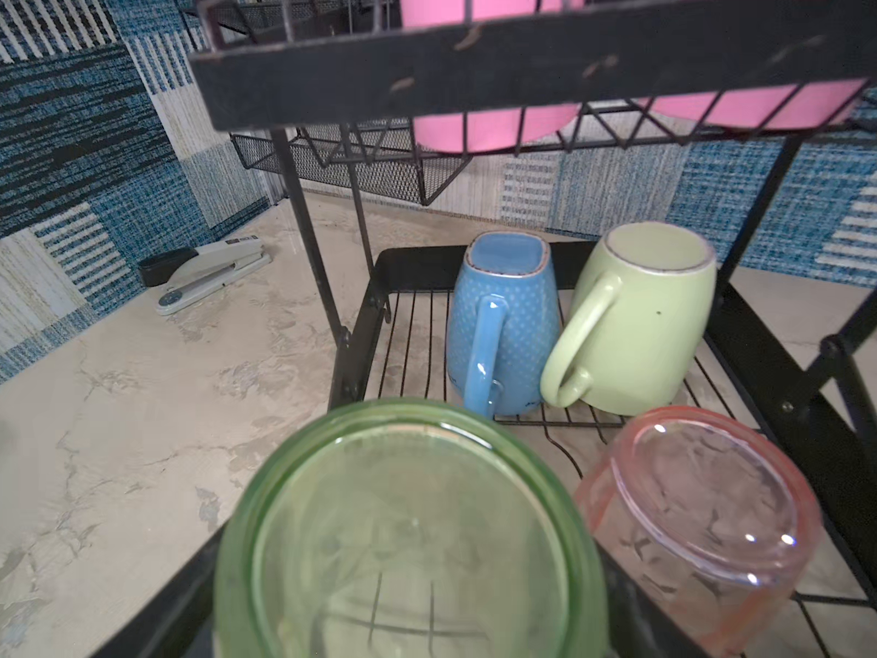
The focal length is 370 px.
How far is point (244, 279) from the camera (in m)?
0.50
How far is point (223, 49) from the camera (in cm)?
9.9
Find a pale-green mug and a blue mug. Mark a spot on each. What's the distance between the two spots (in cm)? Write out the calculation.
Pale-green mug: pixel (642, 302), depth ~ 21.4 cm
Blue mug: pixel (502, 332), depth ~ 23.2 cm
Gap across the image ~ 7.8 cm
Depth gap = 23.2 - 21.4 = 1.8 cm
Distance = sqrt(gap across the image**2 + depth gap**2) = sqrt(7.8**2 + 1.8**2) = 8.0 cm
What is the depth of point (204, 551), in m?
0.08
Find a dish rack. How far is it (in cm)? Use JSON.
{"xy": [327, 64], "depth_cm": 9.3}
